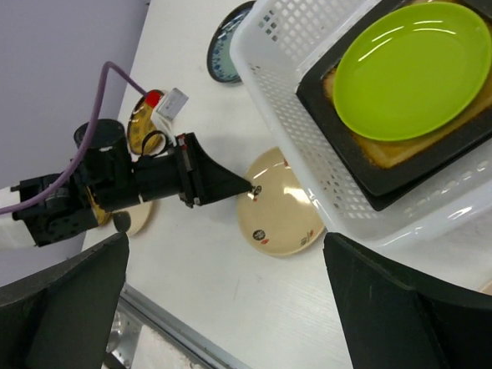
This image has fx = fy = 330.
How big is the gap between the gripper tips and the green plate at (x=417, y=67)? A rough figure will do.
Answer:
Approximately 30 cm.
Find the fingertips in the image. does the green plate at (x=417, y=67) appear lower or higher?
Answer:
Higher.
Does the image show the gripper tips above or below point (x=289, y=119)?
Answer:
Below.
